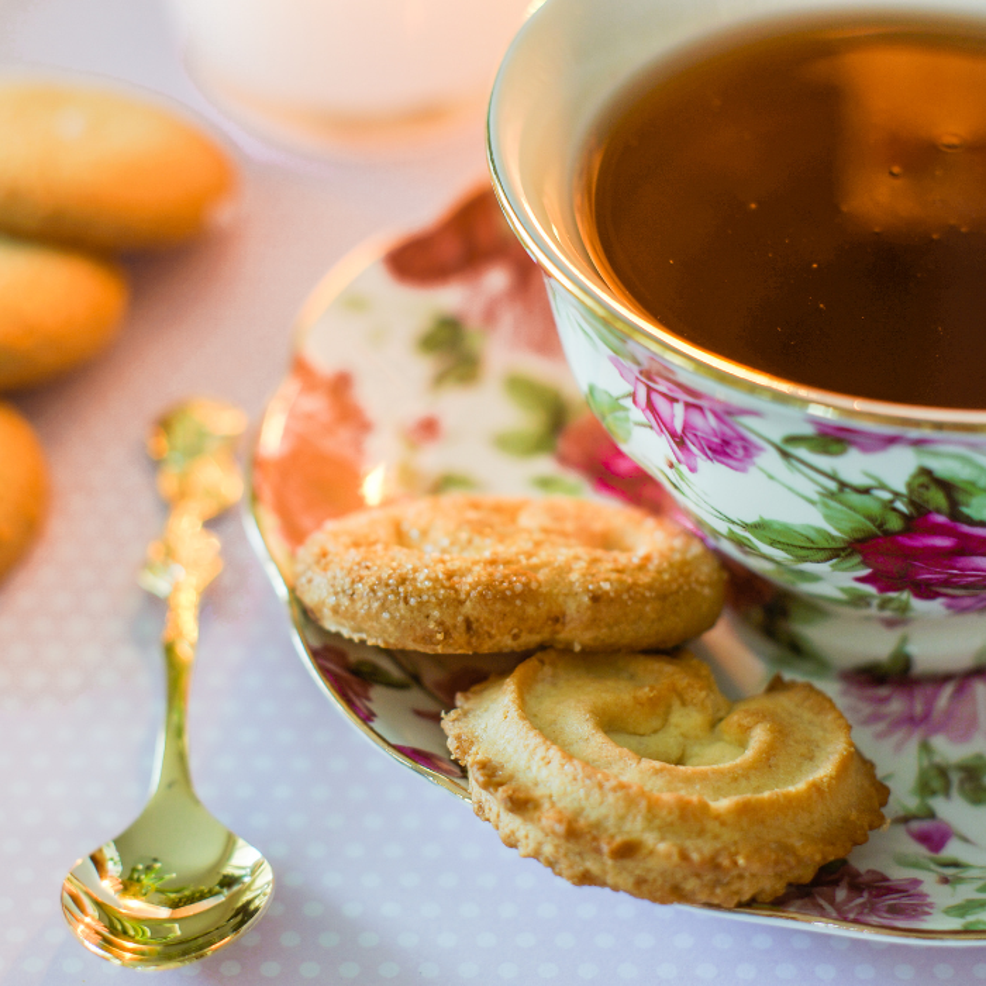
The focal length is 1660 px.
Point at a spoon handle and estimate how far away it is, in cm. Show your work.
Location: (188, 558)
Opposite edges: (168, 795), (202, 403)
Apparent span = √((202 - 168)² + (795 - 403)²) = 393 px
Real span ≈ 6.1 cm
Depth = focal length × real span / apparent span = 1660 × 6.1 / 393 = 25.8 cm
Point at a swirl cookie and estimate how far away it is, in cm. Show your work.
Location: (662, 778)
Opposite edges: (451, 740), (882, 816)
Apparent span = √((882 - 451)² + (816 - 740)²) = 438 px
Real span ≈ 4.9 cm
Depth = focal length × real span / apparent span = 1660 × 4.9 / 438 = 18.6 cm
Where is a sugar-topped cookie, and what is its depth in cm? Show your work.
Location: (510, 575)
Opposite edges: (299, 571), (721, 579)
Apparent span = √((721 - 299)² + (579 - 571)²) = 422 px
Real span ≈ 5.2 cm
Depth = focal length × real span / apparent span = 1660 × 5.2 / 422 = 20.5 cm
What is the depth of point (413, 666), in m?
0.214
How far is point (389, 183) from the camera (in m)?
0.322
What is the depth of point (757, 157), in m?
0.224
